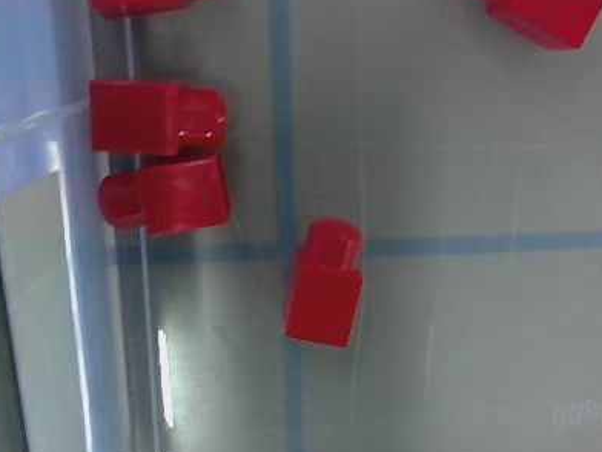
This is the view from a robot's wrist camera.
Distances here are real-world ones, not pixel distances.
Measured point to point, the point at (564, 134) and the point at (223, 277) are 7.3 in apart.
The estimated depth of the point at (223, 277) from the camera is 14.3 in.
In the real scene, the point at (389, 440) and the point at (209, 349) are separated by 4.5 in, point to point.
The estimated distance from the point at (473, 169) to the point at (257, 262) is 4.7 in.
The scene depth at the point at (209, 349) is 14.7 in.
When the point at (389, 440) and the point at (310, 245) are compared by camera distance, the farther is the point at (389, 440).
From where the picture was taken, the point at (564, 134) is about 14.2 in away.
